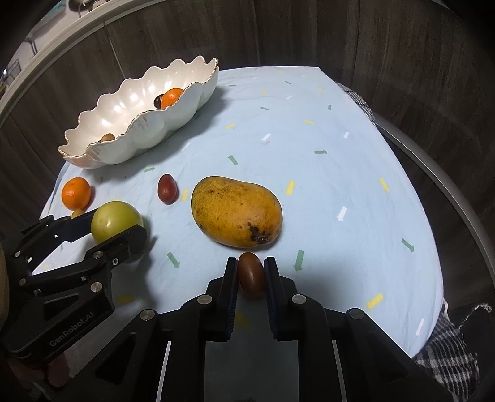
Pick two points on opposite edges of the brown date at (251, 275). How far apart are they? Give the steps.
True span ≈ 3.1 cm
Endpoints: (246, 252), (256, 299)
Apparent span = √((256 − 246)² + (299 − 252)²) = 48 px
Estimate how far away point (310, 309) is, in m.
0.067
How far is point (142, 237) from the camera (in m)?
0.129
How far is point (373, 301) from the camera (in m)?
0.103
